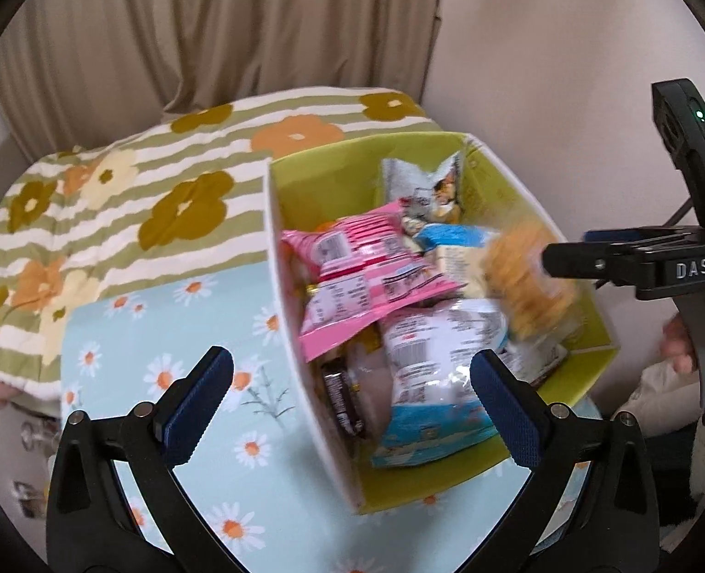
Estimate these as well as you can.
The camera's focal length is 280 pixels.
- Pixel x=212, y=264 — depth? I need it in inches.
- about 21.5 in
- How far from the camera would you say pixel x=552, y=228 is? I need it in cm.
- about 22.4 cm
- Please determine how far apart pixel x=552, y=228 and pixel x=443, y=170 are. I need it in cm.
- about 13.7 cm
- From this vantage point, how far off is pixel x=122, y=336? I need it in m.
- about 0.277 m
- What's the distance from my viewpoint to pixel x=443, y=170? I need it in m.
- about 0.289 m
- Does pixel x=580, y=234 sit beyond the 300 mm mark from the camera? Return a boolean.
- true
